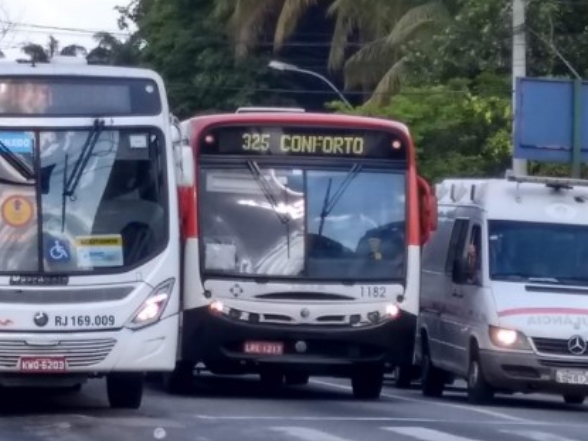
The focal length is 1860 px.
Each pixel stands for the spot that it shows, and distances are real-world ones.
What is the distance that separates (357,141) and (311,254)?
1411 mm

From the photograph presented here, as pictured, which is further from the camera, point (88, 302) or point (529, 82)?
point (529, 82)

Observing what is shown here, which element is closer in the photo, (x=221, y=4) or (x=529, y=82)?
(x=529, y=82)

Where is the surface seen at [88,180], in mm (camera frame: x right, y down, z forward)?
(-1882, -364, 16998)

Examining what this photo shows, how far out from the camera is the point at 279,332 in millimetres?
20134

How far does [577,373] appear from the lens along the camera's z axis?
2118 cm

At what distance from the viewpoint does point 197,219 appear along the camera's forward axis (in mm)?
20212

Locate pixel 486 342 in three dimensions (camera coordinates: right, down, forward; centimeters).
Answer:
(221, 140, 2145)

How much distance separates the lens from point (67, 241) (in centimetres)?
1683

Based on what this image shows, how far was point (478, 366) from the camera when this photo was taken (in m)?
21.9

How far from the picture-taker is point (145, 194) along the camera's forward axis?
56.2 ft

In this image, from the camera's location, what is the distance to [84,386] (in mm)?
22452

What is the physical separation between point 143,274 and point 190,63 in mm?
39445

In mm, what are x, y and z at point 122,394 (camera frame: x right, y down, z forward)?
(-1674, 1702, 18107)

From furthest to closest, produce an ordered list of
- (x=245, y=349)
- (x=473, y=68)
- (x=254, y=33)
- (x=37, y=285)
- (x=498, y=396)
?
(x=254, y=33) → (x=473, y=68) → (x=498, y=396) → (x=245, y=349) → (x=37, y=285)

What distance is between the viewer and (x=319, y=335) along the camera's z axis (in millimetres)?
20148

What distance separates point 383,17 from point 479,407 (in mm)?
24208

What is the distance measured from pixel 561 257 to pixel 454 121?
1661 centimetres

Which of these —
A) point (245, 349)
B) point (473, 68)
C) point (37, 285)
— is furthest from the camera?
point (473, 68)

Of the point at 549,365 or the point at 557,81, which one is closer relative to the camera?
the point at 549,365

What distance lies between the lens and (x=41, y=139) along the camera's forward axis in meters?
17.0

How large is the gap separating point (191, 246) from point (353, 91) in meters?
30.6

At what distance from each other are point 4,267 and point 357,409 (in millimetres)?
4701
